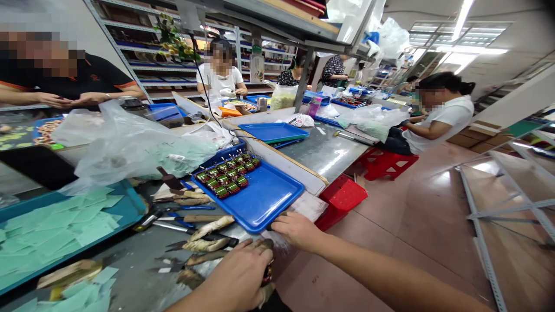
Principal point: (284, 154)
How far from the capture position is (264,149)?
54.7 cm

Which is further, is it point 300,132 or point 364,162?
point 364,162

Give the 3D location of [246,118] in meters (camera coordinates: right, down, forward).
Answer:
(-0.202, -0.252, 0.729)

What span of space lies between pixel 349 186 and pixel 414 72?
410.3cm

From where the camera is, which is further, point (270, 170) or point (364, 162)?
point (364, 162)

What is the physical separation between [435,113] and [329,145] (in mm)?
951

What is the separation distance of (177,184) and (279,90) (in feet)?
2.842

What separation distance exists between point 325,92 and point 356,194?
4.326 feet

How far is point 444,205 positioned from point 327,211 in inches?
70.55

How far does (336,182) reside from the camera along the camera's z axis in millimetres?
924

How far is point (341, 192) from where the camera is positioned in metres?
0.847

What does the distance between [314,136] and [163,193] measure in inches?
31.54

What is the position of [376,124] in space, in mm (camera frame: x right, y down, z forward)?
(647, -283, 967)

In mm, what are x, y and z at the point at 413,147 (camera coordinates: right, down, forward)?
(1168, -83, 1247)

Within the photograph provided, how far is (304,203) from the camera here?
1.537ft

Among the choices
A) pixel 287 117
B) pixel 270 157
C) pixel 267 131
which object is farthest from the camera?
pixel 287 117

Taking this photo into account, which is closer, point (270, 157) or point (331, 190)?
point (270, 157)

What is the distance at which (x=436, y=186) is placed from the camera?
6.143 ft

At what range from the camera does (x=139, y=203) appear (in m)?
0.352

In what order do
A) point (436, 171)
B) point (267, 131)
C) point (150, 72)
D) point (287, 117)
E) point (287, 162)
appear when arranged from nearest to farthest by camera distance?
point (287, 162), point (267, 131), point (287, 117), point (150, 72), point (436, 171)

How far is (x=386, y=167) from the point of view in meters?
1.594

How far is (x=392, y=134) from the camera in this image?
1507 mm

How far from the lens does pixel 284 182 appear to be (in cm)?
53.8
